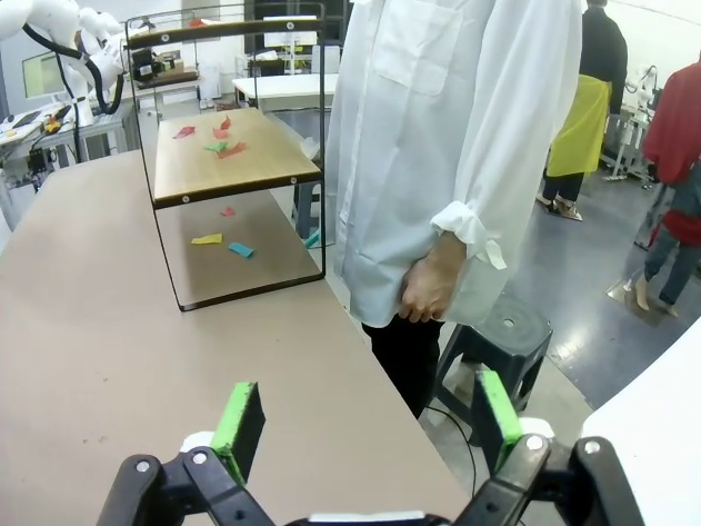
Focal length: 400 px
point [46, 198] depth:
80.1 cm
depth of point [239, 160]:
50.3 cm
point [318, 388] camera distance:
40.9 cm
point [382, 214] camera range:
65.0 cm
